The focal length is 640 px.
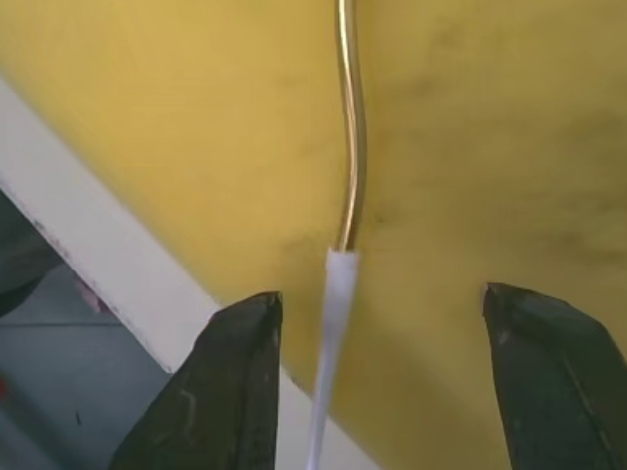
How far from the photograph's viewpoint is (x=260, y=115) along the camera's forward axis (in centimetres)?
10.7

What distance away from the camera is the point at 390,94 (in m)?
0.102

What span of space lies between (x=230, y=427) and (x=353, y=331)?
0.048 meters

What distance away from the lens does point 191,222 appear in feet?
0.375

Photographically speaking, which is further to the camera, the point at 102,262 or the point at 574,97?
the point at 102,262

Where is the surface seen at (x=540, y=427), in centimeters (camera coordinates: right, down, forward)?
(2.8, 2.3, 7.6)

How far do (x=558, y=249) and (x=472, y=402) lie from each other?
0.031 meters

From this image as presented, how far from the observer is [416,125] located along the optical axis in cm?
10.3

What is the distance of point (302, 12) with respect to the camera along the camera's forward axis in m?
0.102

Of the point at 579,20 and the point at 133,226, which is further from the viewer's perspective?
the point at 133,226

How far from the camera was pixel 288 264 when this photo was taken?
4.38 inches

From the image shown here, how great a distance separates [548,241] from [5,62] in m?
0.100

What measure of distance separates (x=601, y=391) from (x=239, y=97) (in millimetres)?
71

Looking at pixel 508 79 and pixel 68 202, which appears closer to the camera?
pixel 508 79

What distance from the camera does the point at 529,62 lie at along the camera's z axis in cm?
9.8

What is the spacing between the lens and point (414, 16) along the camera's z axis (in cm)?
9.9

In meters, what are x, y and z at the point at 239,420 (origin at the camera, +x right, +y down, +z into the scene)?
(-0.008, 0.020, 0.068)

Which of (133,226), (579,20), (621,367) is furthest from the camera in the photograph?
(133,226)

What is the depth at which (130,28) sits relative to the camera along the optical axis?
0.108m

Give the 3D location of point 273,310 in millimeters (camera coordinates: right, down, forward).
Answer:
(-6, 11, 91)

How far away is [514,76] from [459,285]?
35 millimetres

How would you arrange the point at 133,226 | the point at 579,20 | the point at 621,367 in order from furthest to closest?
1. the point at 133,226
2. the point at 579,20
3. the point at 621,367
